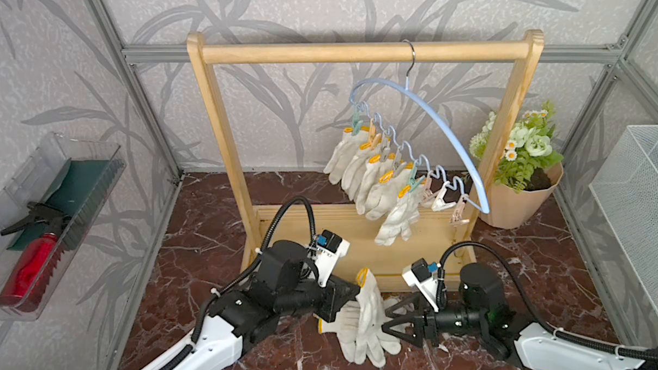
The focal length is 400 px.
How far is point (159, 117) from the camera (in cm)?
110.6
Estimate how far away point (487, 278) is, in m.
0.669
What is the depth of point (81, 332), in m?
0.850
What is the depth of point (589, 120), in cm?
109.5
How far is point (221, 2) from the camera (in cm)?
88.8
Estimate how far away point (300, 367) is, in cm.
86.0
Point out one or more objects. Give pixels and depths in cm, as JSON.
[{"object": "green cloth in tray", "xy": [72, 194], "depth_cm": 73.8}, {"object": "red spray bottle", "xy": [25, 285], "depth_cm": 57.1}]
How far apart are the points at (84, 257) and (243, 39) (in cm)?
60.4
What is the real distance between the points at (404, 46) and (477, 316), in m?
0.459
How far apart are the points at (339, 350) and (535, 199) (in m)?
0.590
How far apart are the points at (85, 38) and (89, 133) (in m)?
0.200
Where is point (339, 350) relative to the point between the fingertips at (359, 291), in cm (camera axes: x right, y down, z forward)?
-4.0, 15.4, 11.4
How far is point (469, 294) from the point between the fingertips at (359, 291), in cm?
20.2
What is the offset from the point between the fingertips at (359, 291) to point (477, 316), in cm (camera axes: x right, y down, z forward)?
19.9, 2.6, -8.1
